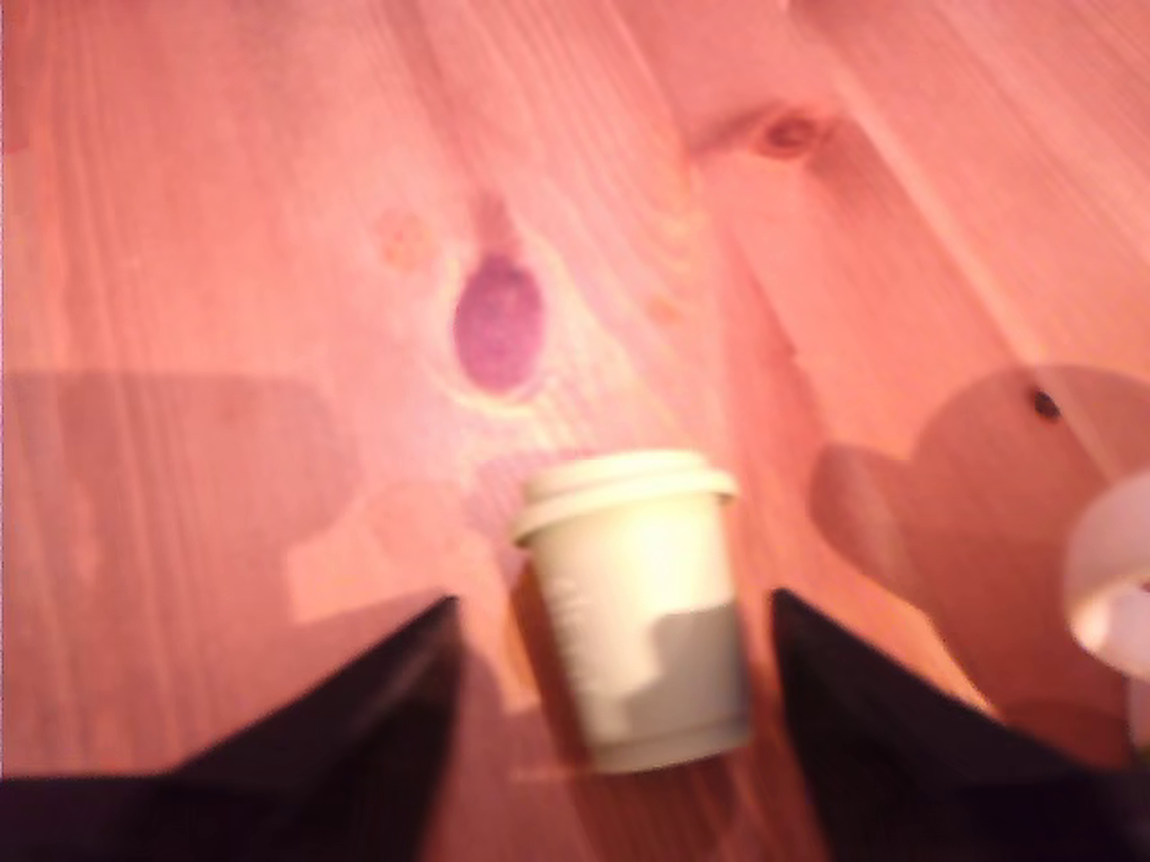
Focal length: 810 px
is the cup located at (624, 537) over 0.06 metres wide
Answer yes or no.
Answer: no
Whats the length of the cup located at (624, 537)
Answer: 0.043 metres
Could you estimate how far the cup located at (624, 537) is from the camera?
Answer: 0.113 metres
